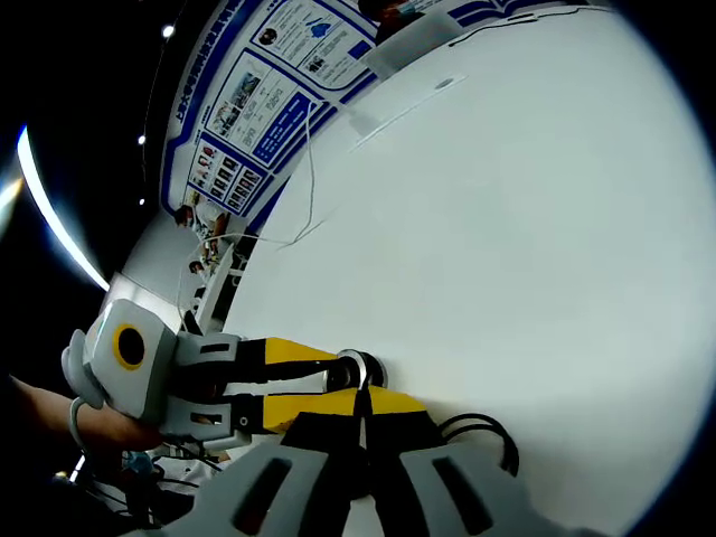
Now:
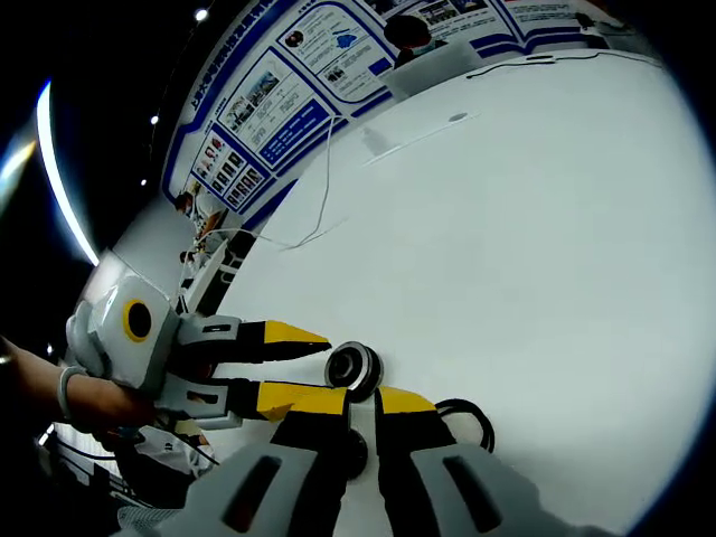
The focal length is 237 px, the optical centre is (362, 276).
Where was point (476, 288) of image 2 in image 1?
[486, 271]
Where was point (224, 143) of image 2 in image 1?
[216, 150]
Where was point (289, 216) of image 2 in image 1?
[285, 212]
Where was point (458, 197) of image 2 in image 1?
[454, 166]
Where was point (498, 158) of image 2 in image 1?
[493, 118]
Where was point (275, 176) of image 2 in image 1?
[272, 173]
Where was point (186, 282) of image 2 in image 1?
[199, 291]
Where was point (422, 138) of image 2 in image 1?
[409, 111]
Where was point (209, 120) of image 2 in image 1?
[197, 129]
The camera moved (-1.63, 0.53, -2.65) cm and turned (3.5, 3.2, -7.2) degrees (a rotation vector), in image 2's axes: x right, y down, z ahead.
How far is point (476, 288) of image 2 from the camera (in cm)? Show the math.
In image 1: (486, 271)
Lens distortion: too large to triangulate
Depth: about 15.3 cm
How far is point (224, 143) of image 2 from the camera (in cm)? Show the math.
In image 1: (216, 150)
Lens distortion: too large to triangulate
Depth: about 221.5 cm
